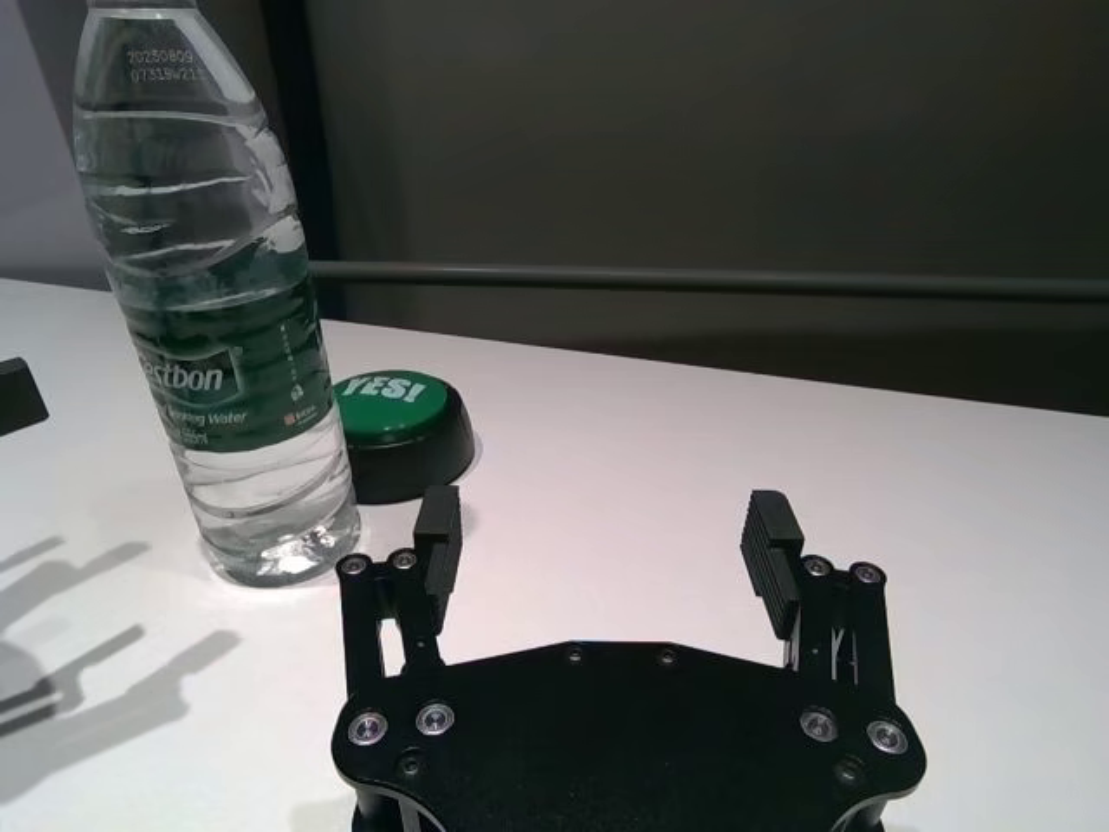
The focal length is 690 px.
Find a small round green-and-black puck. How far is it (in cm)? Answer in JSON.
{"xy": [406, 420], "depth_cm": 32.4}
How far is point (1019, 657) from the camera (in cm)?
24.5
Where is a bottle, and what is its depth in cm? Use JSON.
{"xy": [191, 203], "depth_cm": 19.4}
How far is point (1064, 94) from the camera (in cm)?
73.7
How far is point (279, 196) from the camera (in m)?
0.207
